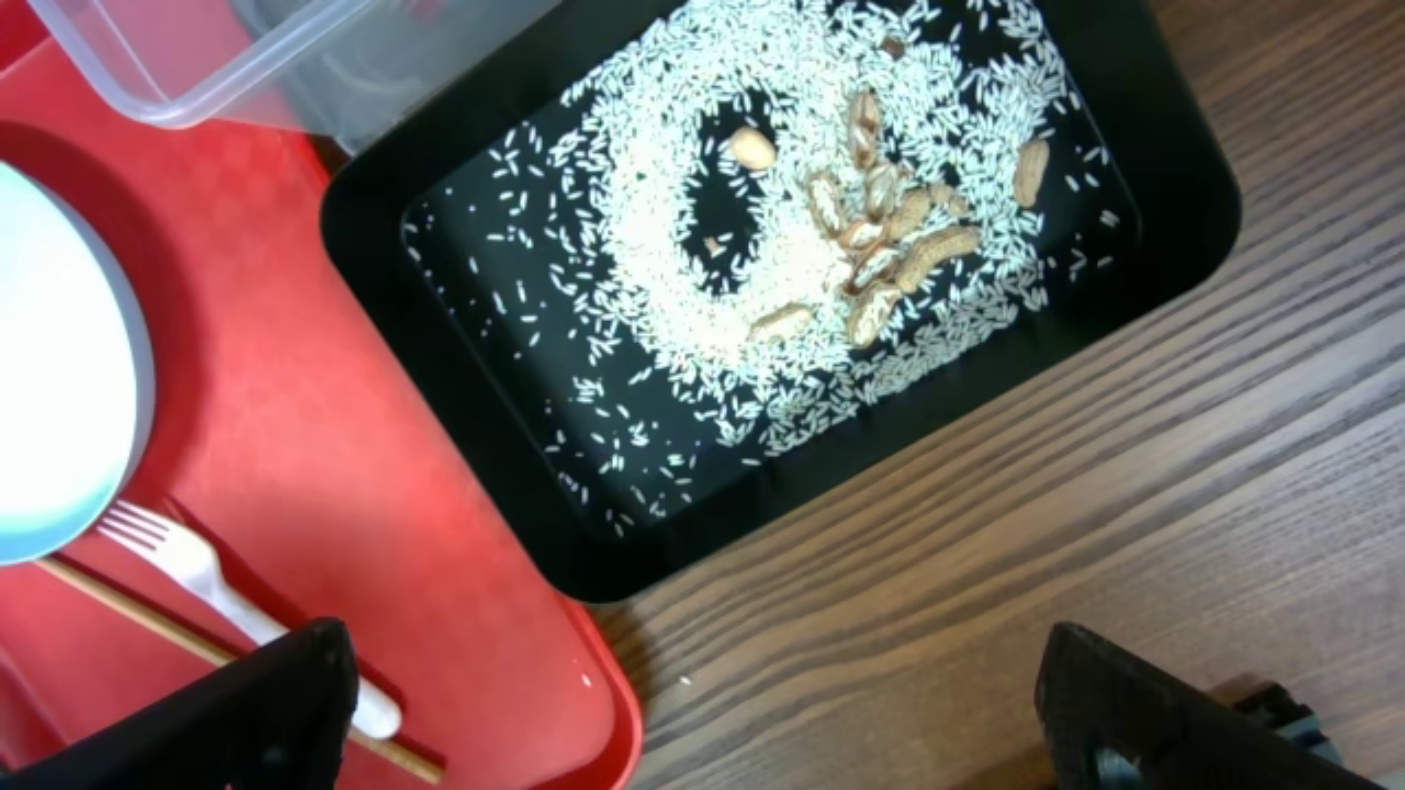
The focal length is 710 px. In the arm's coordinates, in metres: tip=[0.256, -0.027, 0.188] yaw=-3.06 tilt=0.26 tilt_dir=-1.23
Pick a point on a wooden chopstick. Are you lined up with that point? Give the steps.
Wooden chopstick: pixel (119, 602)
Going straight down, the gripper lands at: (731, 397)
Offset right in the picture ~ -0.288 m
Offset up in the picture ~ -0.105 m
Picture right, in the arm's axes = (cos(yaw), sin(yaw)) = (cos(-3.06), sin(-3.06)) = (-0.997, -0.082)
Picture up, in the arm's axes = (-sin(yaw), cos(yaw)) = (0.082, -0.997)
Move = offset right * picture right + offset up * picture up = -0.288 * (-0.997, -0.082) + (-0.105) * (0.082, -0.997) = (0.279, 0.128) m
Goal = tip + move = (0.256, -0.027) + (0.279, 0.128) = (0.535, 0.101) m
Distance to move = sqrt(0.279**2 + 0.128**2) = 0.307 m
Lined up (within 0.02 m)? 0.307 >= 0.02, so no
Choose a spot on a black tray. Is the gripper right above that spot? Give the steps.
Black tray: pixel (1177, 194)
Going straight down, the gripper lands at: (731, 397)
Offset right in the picture ~ 0.153 m
Offset up in the picture ~ 0.077 m
Picture right, in the arm's axes = (cos(yaw), sin(yaw)) = (cos(-3.06), sin(-3.06)) = (-0.997, -0.082)
Picture up, in the arm's axes = (-sin(yaw), cos(yaw)) = (0.082, -0.997)
Move = offset right * picture right + offset up * picture up = 0.153 * (-0.997, -0.082) + 0.077 * (0.082, -0.997) = (-0.146, -0.089) m
Goal = tip + move = (0.256, -0.027) + (-0.146, -0.089) = (0.110, -0.116) m
Distance to move = sqrt((-0.146)**2 + (-0.089)**2) = 0.171 m
Lined up (within 0.02 m)? 0.171 >= 0.02, so no
